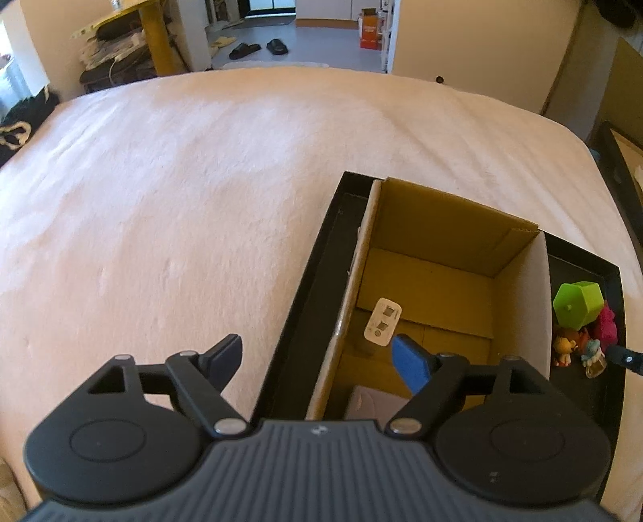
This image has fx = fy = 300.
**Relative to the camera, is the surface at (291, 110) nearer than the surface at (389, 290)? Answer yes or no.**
No.

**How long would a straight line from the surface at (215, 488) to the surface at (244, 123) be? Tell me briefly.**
I get 50.2 cm.

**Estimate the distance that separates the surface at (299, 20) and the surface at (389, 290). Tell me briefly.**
It's about 278.9 cm.

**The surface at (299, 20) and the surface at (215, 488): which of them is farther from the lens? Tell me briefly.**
Farther: the surface at (299, 20)

